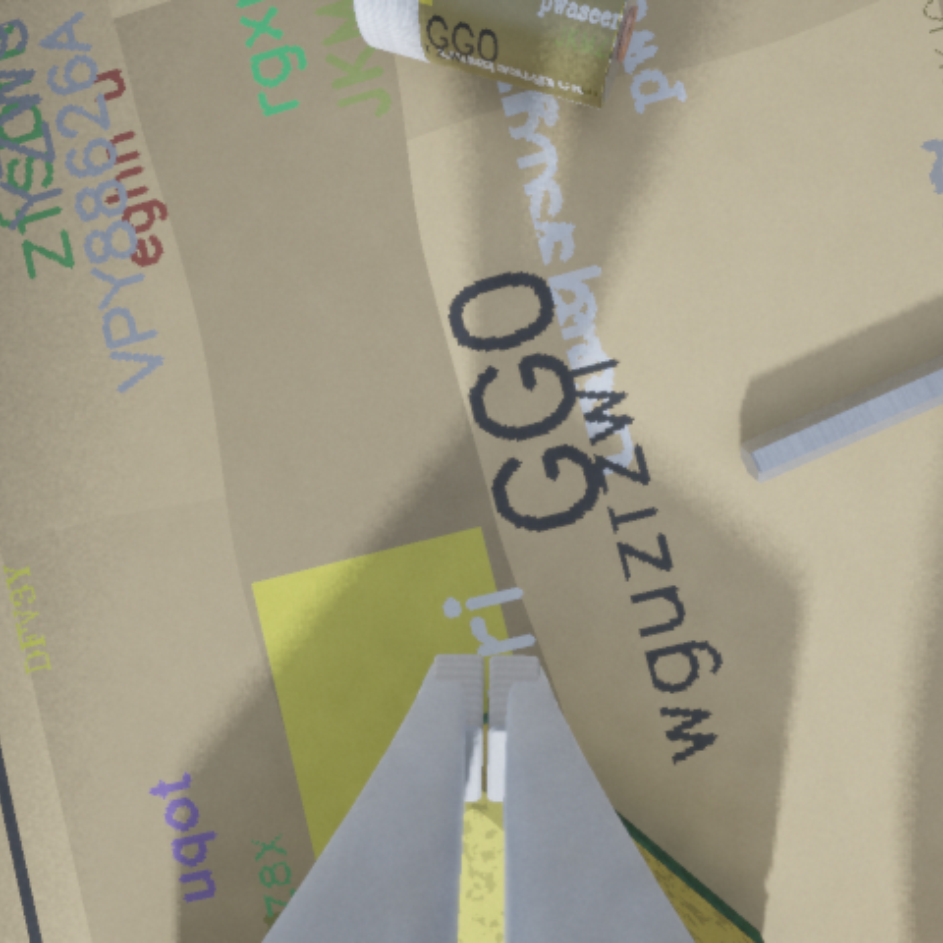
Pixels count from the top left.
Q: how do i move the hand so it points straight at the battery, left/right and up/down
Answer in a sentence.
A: The offset is 0.4 cm to the right and 10.4 cm up.
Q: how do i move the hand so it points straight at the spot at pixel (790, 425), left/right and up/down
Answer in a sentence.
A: The offset is 5.9 cm to the right and 3.6 cm up.
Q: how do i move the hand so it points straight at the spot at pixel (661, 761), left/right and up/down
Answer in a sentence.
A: The offset is 3.5 cm to the right and 3.0 cm down.
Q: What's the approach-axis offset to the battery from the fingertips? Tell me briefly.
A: About 5.1 cm along the axis.
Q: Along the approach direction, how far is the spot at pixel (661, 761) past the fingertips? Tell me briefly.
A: Approx. 1.4 cm.
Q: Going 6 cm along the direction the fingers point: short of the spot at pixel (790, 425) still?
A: no
